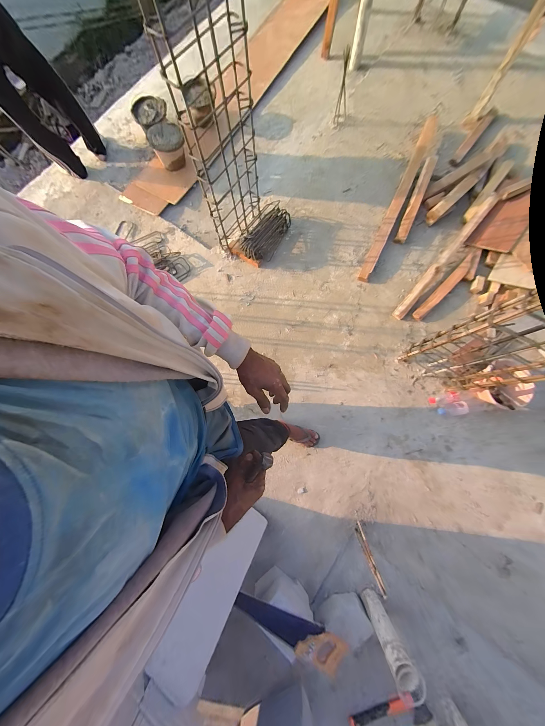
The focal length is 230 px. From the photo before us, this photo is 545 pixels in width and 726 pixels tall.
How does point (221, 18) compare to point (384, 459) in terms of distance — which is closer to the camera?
point (221, 18)

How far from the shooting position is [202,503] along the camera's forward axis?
32.6cm

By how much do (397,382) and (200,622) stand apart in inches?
53.47

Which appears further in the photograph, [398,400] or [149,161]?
[149,161]

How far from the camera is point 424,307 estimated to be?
4.627 ft

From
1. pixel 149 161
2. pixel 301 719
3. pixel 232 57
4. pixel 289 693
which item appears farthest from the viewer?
pixel 149 161

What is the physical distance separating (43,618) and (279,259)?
64.69 inches

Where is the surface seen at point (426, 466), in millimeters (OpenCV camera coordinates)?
(865, 581, 1303)

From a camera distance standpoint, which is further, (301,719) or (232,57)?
(301,719)

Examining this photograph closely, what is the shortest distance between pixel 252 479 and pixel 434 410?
128.4 centimetres

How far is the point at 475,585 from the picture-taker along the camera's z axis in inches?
45.87

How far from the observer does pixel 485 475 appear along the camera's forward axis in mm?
1276

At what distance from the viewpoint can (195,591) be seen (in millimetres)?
824

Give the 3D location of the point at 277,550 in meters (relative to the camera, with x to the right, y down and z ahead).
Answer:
(0.028, 0.964, 1.192)

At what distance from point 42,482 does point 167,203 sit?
202.7 centimetres

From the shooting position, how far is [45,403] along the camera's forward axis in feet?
0.443

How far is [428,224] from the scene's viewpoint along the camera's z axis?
158.2 centimetres

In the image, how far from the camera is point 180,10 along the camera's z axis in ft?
2.418

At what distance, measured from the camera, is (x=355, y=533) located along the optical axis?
116.9 cm

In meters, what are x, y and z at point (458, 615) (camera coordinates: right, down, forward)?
(0.922, 1.254, 1.147)

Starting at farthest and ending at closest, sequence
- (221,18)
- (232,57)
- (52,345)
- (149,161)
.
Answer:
(149,161) > (232,57) > (221,18) > (52,345)

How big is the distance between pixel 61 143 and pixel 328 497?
279.8cm

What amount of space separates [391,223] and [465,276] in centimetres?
57.6
